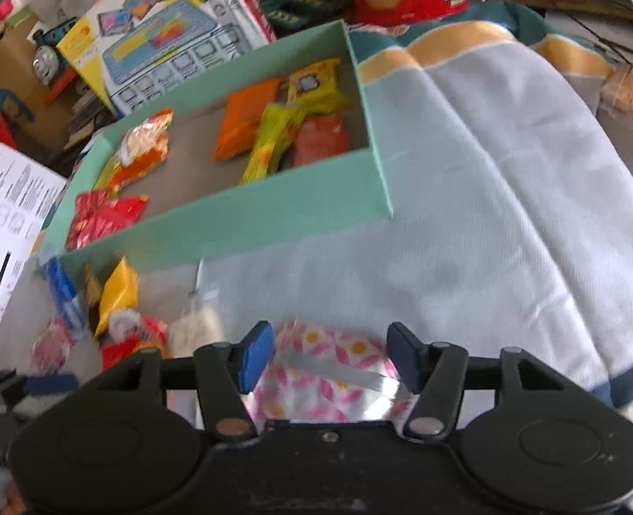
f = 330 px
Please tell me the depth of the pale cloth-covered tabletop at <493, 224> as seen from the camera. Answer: about 7.0 inches
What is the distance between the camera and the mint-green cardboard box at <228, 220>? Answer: about 8.2 inches
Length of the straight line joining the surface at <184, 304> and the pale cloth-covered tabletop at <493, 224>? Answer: about 8.7 inches
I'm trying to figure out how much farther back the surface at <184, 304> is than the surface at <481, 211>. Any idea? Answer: about 1.8 inches
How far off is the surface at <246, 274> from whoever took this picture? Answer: about 8.9 inches
